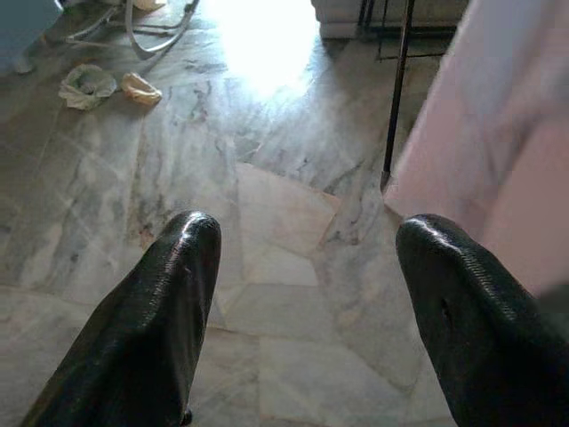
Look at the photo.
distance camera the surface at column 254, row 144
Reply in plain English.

I'd estimate 102.7 cm.

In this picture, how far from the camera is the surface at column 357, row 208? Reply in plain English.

The surface at column 357, row 208 sits about 88.2 cm away.

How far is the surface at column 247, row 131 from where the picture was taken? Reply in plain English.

It's about 106.2 cm away.

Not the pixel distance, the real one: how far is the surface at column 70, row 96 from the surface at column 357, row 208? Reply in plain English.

approx 100.1 cm

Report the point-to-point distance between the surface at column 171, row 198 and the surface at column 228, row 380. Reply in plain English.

That's roughly 47.1 cm.

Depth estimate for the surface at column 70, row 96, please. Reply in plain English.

Close to 117.4 cm.

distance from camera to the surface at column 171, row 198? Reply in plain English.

92.5 cm from the camera.

